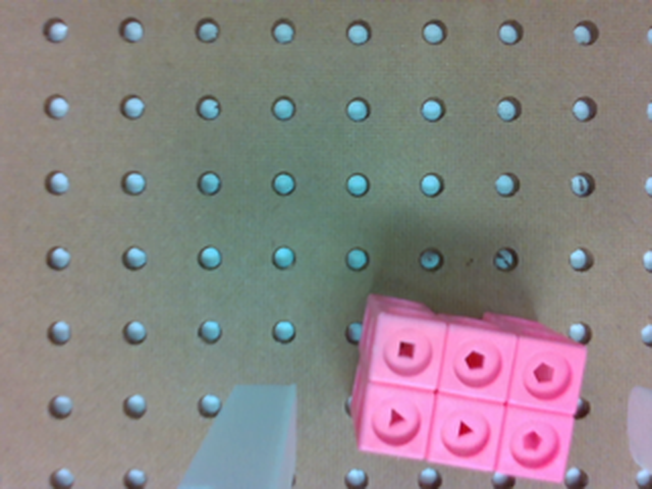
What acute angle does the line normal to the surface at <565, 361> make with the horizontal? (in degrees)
Approx. 75°.

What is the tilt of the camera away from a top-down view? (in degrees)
Approx. 3°.

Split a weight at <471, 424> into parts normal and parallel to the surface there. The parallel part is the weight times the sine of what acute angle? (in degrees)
Approx. 17°.

